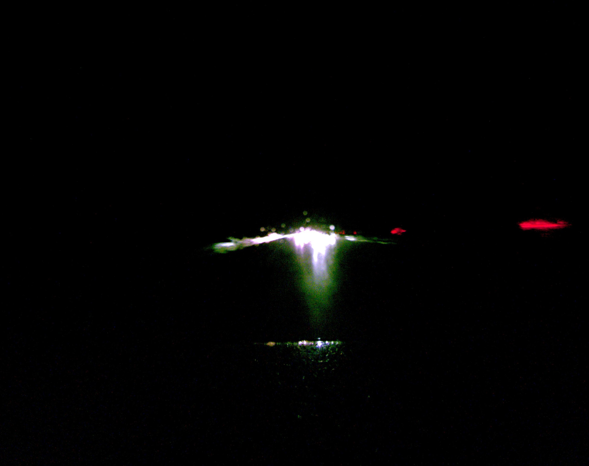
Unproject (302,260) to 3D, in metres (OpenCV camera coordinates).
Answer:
(0.41, 1.54, 12.57)

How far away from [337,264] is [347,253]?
5.31 metres

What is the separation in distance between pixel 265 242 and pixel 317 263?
2257cm

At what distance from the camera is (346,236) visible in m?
48.3

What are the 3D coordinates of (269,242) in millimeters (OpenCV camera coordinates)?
(-4435, 1248, 34977)

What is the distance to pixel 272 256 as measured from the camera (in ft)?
49.2

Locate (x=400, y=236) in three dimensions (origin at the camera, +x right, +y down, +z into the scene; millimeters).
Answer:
(11406, 98, 22606)

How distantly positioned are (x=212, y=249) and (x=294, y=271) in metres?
6.12

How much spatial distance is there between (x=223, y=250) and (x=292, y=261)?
16.8ft

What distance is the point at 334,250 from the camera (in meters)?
17.7

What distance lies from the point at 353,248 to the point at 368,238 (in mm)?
14608

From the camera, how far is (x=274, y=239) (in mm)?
45138

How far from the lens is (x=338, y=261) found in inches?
450

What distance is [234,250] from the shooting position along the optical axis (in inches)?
652

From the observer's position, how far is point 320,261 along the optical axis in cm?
1160

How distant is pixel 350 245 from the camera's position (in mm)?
22852

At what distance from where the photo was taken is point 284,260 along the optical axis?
12.7m
